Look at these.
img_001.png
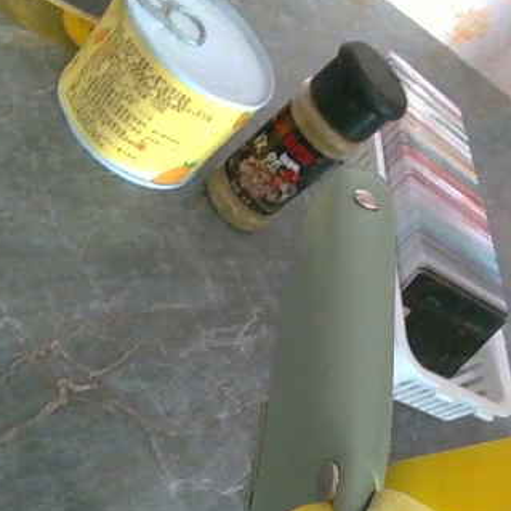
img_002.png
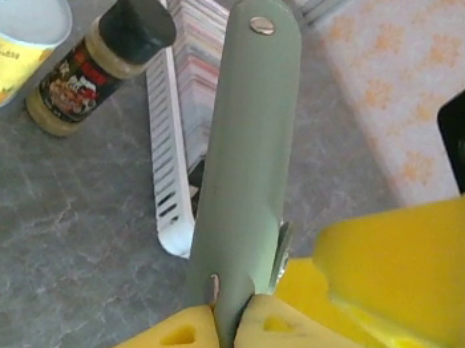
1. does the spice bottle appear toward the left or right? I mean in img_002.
left
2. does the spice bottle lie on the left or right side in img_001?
right
